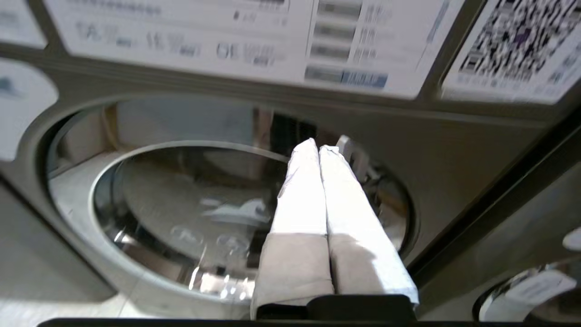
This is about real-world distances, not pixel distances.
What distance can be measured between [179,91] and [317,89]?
12.5 cm

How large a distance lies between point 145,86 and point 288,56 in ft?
0.44

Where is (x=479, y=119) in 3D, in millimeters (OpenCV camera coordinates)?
(182, -46, 284)

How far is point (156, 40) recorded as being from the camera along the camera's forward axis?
9.13 inches

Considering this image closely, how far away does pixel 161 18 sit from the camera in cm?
21.9

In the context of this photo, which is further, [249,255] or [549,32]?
[249,255]

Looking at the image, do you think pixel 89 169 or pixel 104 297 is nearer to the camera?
pixel 89 169

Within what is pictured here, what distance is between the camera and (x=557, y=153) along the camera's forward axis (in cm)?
33.0

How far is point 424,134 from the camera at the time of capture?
301 mm

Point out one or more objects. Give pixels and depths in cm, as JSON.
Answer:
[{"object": "control panel", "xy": [227, 41], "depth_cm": 22.9}]

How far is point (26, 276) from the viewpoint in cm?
72.6

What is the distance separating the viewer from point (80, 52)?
246 mm

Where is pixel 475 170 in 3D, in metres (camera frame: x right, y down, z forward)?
(0.217, 0.005, 0.344)

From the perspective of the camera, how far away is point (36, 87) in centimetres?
27.9

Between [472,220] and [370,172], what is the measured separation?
23.4 centimetres

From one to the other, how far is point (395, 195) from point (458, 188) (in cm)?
7.6

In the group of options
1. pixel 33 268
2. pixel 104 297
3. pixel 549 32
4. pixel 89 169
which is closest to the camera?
pixel 549 32

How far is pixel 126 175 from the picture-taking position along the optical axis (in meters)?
0.40
